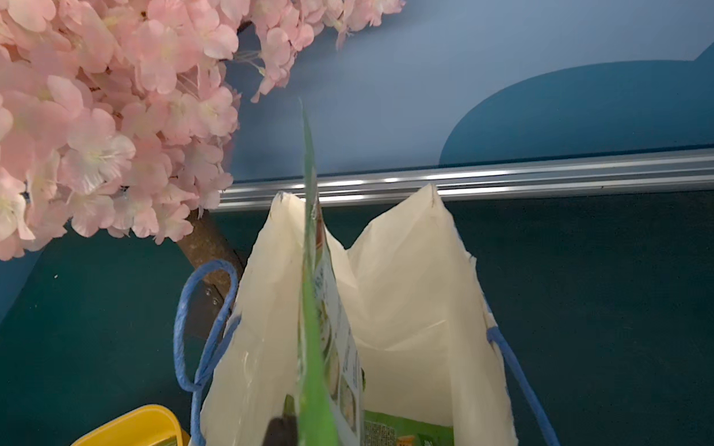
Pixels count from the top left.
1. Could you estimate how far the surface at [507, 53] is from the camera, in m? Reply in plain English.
The depth of the surface at [507, 53] is 0.465 m.
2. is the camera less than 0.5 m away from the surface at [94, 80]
yes
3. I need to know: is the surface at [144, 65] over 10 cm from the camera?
yes
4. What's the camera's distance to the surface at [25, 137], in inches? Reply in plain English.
The surface at [25, 137] appears at a camera distance of 5.8 in.
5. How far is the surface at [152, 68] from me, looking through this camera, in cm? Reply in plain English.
Seen from the camera, the surface at [152, 68] lies at a depth of 21.5 cm.
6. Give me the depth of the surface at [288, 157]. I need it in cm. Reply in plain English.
Along the camera's viewing axis, the surface at [288, 157] is 58.2 cm out.
